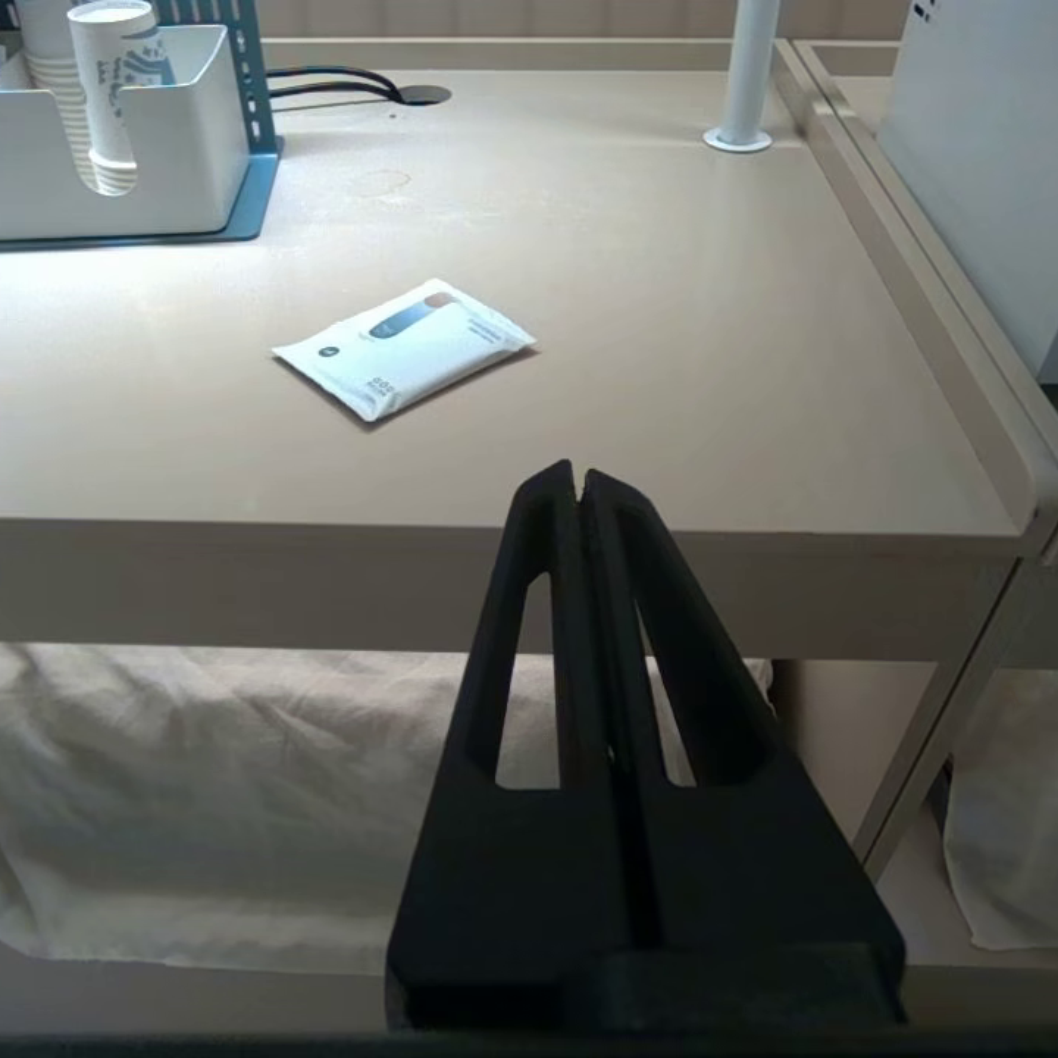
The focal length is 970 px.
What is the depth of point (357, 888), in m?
0.83
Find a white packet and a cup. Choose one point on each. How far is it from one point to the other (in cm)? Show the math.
White packet: at (432, 335), depth ≈ 56.8 cm
Cup: at (100, 46), depth ≈ 60.0 cm
Offset in the image plane ≈ 28.5 cm
Depth offset = 60.0 - 56.8 = 3.2 cm
Distance = √(offset in the image plane² + depth offset²) = √(28.5² + 3.2²) = 28.7 cm
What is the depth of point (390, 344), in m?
0.56
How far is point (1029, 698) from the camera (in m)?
0.78
